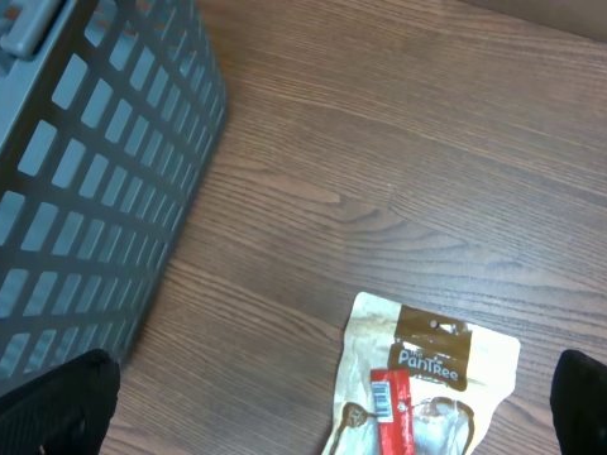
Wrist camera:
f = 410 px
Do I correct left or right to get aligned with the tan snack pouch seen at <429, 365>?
Looks like right.

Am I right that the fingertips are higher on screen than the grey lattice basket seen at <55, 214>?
No.

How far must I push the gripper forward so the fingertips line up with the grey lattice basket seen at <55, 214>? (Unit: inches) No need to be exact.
I'd say 5 inches.

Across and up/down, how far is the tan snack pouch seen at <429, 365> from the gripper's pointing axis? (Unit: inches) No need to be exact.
You'd move 4 inches right and 8 inches down.

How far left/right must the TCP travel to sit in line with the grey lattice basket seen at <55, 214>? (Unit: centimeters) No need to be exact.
About 14 centimeters left, I think.

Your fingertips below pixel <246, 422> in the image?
No.

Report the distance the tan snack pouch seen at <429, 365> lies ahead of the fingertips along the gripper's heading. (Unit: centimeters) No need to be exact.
That'd be 20 centimeters.

